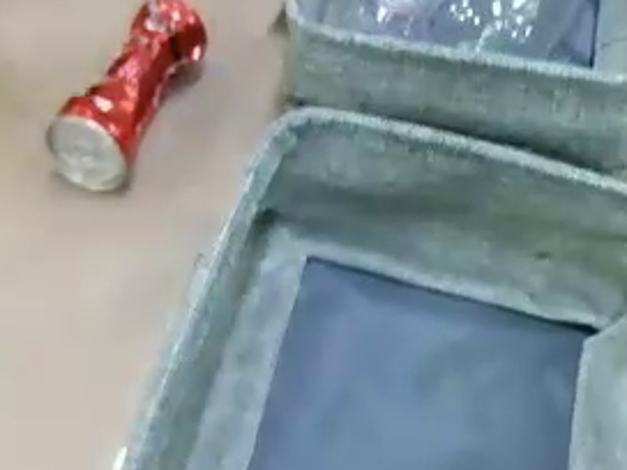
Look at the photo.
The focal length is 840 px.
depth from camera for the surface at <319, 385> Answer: approx. 41.2 cm
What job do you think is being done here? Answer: Possibly sorting rubbish into bins.
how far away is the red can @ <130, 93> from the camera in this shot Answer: approx. 46.5 cm
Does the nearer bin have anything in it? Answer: No, it looks empty.
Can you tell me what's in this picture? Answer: A crushed red can lies on a pale brown surface beside two grey-green fabric bins, the nearer one looking empty and the other holding something clear and shiny.
